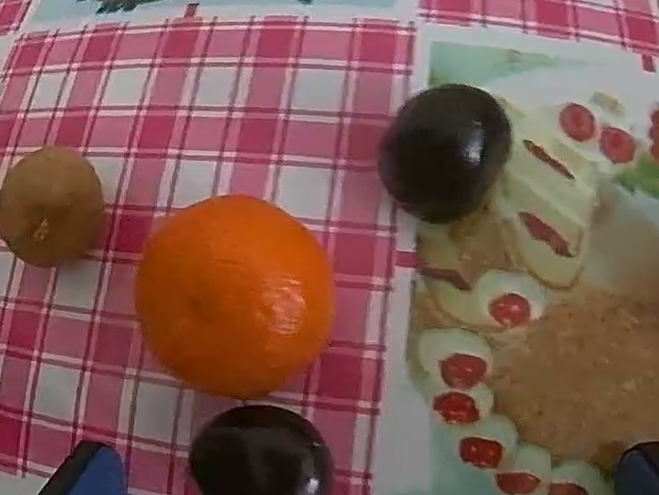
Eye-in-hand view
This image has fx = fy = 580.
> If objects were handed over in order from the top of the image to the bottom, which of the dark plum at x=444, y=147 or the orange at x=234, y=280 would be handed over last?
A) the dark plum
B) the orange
B
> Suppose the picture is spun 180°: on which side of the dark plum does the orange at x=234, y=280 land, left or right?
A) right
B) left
A
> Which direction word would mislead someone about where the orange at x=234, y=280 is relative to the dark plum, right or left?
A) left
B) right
B
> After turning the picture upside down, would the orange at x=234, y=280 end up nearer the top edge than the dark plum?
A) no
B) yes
B
